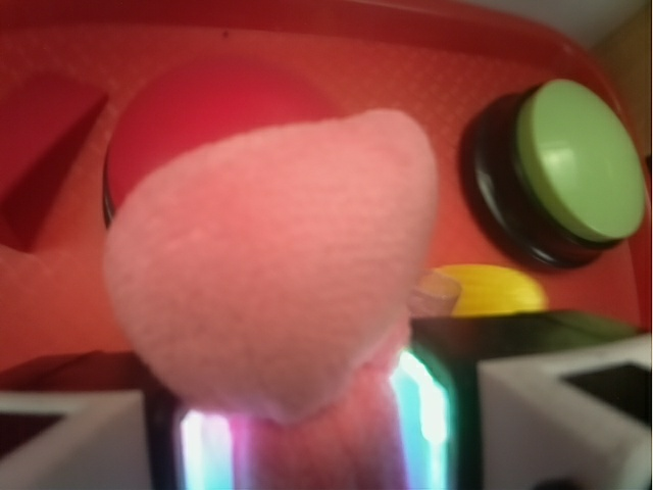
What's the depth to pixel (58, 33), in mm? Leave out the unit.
126

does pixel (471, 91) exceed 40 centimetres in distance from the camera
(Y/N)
N

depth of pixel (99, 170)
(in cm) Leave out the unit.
12.0

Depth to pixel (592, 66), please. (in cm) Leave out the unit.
17.9

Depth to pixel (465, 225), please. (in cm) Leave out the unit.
14.9

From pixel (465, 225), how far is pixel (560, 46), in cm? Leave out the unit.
13.2

